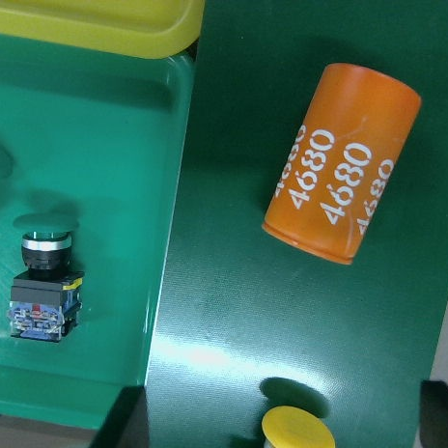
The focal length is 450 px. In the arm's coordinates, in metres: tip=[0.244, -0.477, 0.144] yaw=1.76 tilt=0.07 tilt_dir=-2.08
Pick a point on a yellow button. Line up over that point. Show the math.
Yellow button: pixel (295, 434)
Going straight down, the gripper lands at: (277, 331)
Error right in the picture ≈ 0.008 m
Error up in the picture ≈ -0.049 m
Picture right, in the arm's axes = (cos(yaw), sin(yaw)) = (cos(1.76), sin(1.76)) = (-0.188, 0.982)
Picture up, in the arm's axes = (-sin(yaw), cos(yaw)) = (-0.982, -0.188)
Move = error right × picture right + error up × picture up = 0.008 × (-0.188, 0.982) + (-0.049) × (-0.982, -0.188) = (0.047, 0.017) m
New position = tip + move = (0.244, -0.477) + (0.047, 0.017) = (0.291, -0.460) m
Distance to move = √(0.047² + 0.017²) = 0.050 m
Lined up already (within 0.02 m)? 0.050 ≥ 0.02, so no
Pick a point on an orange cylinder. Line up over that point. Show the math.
Orange cylinder: pixel (362, 113)
Going straight down, the gripper lands at: (277, 331)
Error right in the picture ≈ 0.035 m
Error up in the picture ≈ 0.101 m
Picture right, in the arm's axes = (cos(yaw), sin(yaw)) = (cos(1.76), sin(1.76)) = (-0.188, 0.982)
Picture up, in the arm's axes = (-sin(yaw), cos(yaw)) = (-0.982, -0.188)
Move = error right × picture right + error up × picture up = 0.035 × (-0.188, 0.982) + 0.101 × (-0.982, -0.188) = (-0.106, 0.015) m
New position = tip + move = (0.244, -0.477) + (-0.106, 0.015) = (0.138, -0.462) m
Distance to move = √((-0.106)² + 0.015²) = 0.107 m
Lined up already (within 0.02 m)? 0.107 ≥ 0.02, so no
